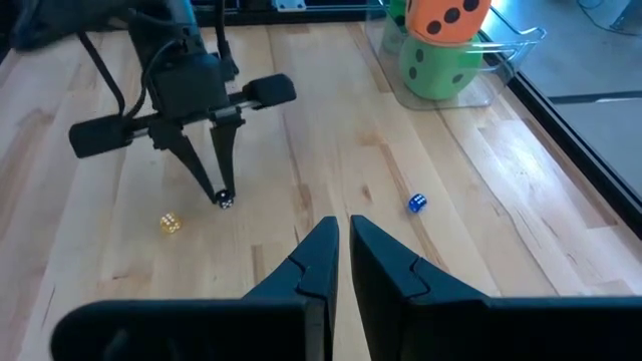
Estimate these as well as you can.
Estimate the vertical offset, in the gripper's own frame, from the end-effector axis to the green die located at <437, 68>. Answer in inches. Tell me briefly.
Move the gripper 1.7 inches up.
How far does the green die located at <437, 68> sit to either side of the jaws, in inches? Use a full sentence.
In the left-right direction, the green die located at <437, 68> is displaced from the claw by 5.6 inches to the right.
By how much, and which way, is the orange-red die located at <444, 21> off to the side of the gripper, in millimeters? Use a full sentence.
The off-center distance of the orange-red die located at <444, 21> from the gripper centerline is 134 millimeters to the right.
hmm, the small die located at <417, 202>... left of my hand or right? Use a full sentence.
Relative to the end effector, the small die located at <417, 202> falls on the right.
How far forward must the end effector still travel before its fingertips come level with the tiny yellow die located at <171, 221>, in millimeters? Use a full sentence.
Along where the gripper points, the separation between its tips and the tiny yellow die located at <171, 221> is 187 millimeters.
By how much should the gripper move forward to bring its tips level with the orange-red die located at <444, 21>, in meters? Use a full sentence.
Looking down the gripper's axis, the fingertips are behind the orange-red die located at <444, 21> by 0.318 meters.
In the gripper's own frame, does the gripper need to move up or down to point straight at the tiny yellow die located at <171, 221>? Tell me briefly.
Shift down.
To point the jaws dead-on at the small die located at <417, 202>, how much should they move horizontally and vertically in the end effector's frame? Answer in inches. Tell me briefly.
Go 3.6 inches to the right and 3.4 inches down.
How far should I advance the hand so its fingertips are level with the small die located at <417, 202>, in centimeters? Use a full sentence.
Depth-wise, along the approach, the small die located at <417, 202> lies in front of the fingers by 21.5 centimeters.
